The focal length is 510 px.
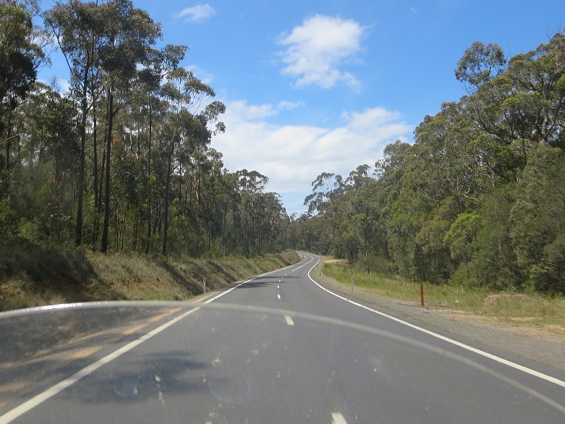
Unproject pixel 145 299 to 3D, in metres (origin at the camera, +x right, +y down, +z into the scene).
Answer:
(-6.16, 3.90, 23.04)

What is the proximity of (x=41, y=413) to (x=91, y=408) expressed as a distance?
48cm

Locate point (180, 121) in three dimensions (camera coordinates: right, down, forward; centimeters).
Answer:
(-813, -721, 4037)

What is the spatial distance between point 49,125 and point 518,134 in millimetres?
30653

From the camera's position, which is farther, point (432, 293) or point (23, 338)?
point (432, 293)

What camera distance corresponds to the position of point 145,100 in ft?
118

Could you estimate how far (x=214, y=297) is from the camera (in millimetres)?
24380

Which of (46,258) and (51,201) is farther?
(51,201)

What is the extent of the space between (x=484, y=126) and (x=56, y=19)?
2816 centimetres

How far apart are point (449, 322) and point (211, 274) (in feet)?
102

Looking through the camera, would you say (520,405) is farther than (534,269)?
No

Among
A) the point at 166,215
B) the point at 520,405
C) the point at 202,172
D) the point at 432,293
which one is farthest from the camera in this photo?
the point at 202,172

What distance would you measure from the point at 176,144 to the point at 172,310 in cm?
3924

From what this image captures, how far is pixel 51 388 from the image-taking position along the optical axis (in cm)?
615

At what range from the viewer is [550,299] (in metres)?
20.7

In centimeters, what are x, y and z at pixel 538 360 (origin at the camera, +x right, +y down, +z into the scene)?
(456, 264, 896)

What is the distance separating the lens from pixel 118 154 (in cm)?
4020

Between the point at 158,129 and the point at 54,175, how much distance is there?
10375 millimetres

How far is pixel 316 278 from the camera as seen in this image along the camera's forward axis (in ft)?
155

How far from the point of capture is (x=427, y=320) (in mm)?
15169

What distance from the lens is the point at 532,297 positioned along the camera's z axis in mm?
21788

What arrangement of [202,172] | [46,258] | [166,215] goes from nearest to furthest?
[46,258], [166,215], [202,172]

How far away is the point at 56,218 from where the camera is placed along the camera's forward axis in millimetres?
32572
